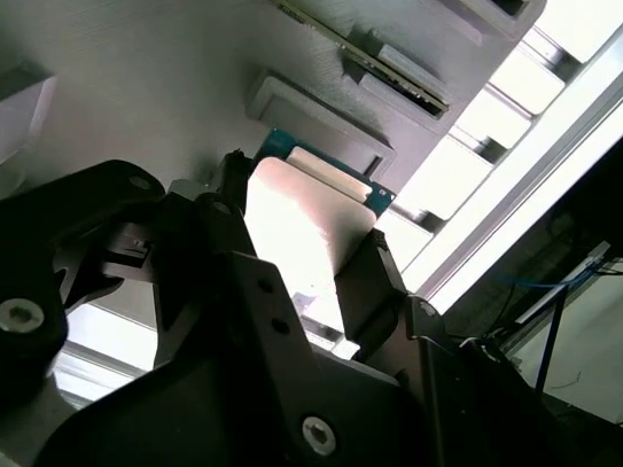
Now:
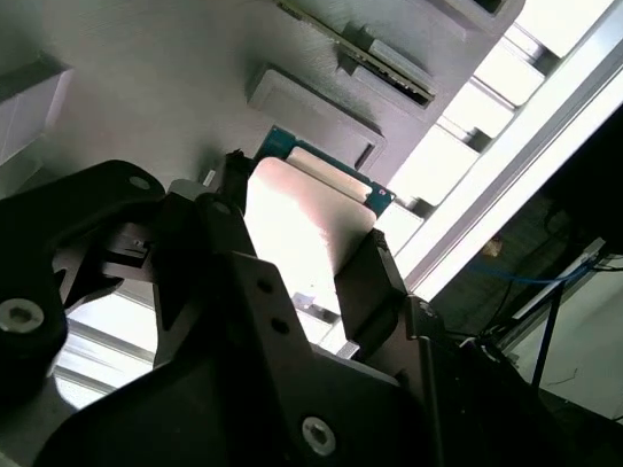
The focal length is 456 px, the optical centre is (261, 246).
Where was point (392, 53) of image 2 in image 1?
[403, 59]
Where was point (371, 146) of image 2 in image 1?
[378, 158]
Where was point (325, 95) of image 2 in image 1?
[329, 104]
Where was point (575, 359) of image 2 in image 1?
[578, 363]
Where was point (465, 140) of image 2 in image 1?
[477, 150]
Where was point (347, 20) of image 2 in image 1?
[353, 22]
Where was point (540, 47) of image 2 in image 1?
[560, 52]
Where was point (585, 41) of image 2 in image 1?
[608, 47]
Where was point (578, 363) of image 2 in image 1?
[582, 367]
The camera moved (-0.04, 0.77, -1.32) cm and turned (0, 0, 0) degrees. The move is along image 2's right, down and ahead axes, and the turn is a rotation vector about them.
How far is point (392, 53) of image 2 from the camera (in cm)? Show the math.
In image 1: (403, 59)
Lens distortion: small
With the camera's turn undone = (403, 59) rotated by (0, 0, 0) degrees = (403, 59)
Parallax in x = 403 − 392 = 11 px
Pixels from centre = 403 − 261 = 142 px
Depth = (focal length × move right − pixels from centre × move ahead) ÷ parallax = (456 × (-0.04) − 142 × (-1.32)) ÷ 11 = (-18.24 − (-187.44)) ÷ 11 = 169.2 ÷ 11 = 15.4 cm
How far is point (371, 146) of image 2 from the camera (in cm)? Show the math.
In image 1: (378, 158)
Lens distortion: small
With the camera's turn undone = (378, 158) rotated by (0, 0, 0) degrees = (378, 158)
Parallax in y = 158 − 146 = 12 px
Pixels from centre = 158 − 246 = -88 px
Depth = (focal length × move down − pixels from centre × move ahead) ÷ parallax = (456 × 0.77 − (-88) × (-1.32)) ÷ 12 = (351.12 − 116.16) ÷ 12 = 234.96 ÷ 12 = 19.6 cm
